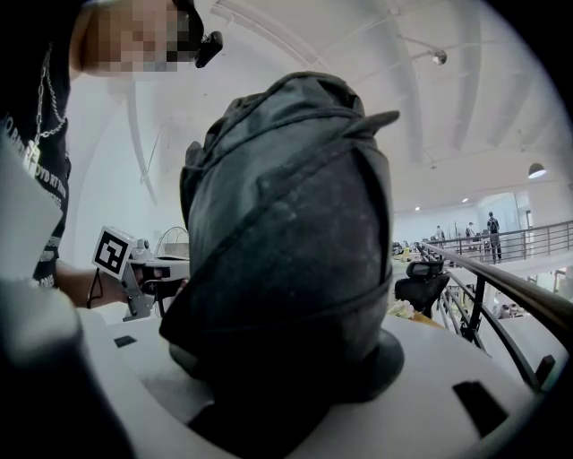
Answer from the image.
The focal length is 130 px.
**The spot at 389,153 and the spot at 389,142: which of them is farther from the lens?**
the spot at 389,153

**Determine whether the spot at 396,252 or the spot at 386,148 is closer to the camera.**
the spot at 386,148

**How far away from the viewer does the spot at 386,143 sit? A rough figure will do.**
8 feet

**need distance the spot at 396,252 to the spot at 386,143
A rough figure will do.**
9 feet

